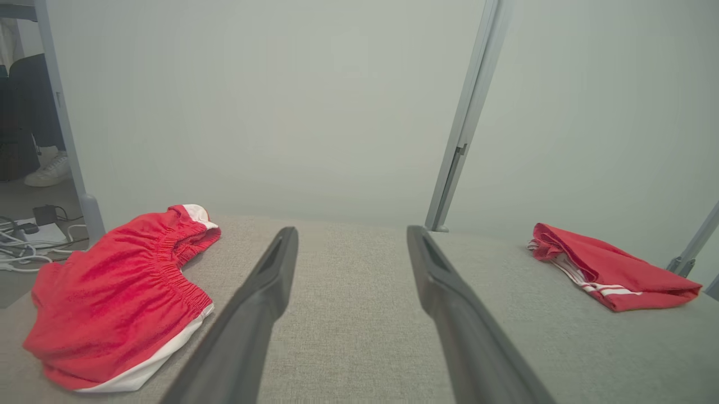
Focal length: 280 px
In this picture, how far from the camera is pixel (149, 32) (cm)?
Answer:
57.3 cm.
Now find how far pixel (55, 97) is from pixel (454, 218). Use cm.
Answer:
108.5 cm.
Of pixel (72, 362) and pixel (500, 248), which one is farther from the camera?
Answer:
Pixel (500, 248).
Estimate depth: pixel (647, 269). Use cm.
Answer:
42.5 cm.
From this vantage point, how far off is pixel (55, 97) (cm)?
Answer:
60.8 cm.
what depth is pixel (507, 69) at
Use cm.
Answer:
67.4 cm.
What's the z-distance of pixel (454, 218) from the camera (cm)?
Answer:
85.2 cm.
